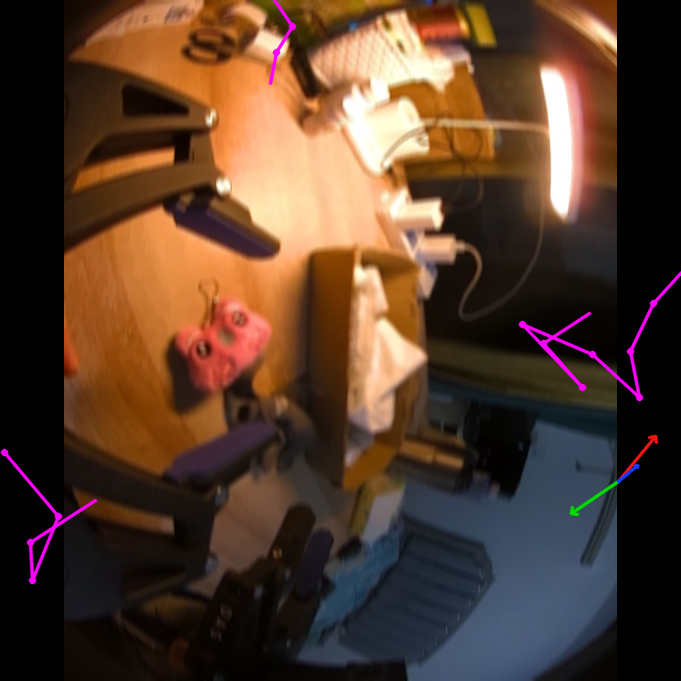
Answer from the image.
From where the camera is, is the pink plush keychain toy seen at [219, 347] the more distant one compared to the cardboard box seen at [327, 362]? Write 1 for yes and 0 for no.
0

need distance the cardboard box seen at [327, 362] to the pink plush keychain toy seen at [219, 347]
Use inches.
4.3 inches

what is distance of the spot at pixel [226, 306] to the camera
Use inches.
7.4 inches from the camera.

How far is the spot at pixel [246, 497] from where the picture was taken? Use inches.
Estimated at 9.2 inches.

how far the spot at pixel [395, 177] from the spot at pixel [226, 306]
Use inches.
The distance is about 12.7 inches.

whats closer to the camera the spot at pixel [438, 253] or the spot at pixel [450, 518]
The spot at pixel [438, 253], I think.

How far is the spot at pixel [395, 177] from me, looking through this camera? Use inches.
13.5 inches or so.

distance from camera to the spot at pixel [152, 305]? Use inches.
I'd estimate 6.0 inches.

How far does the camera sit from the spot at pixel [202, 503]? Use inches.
2.3 inches, roughly.

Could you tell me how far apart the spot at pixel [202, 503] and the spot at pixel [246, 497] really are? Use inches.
Straight line: 8.7 inches.

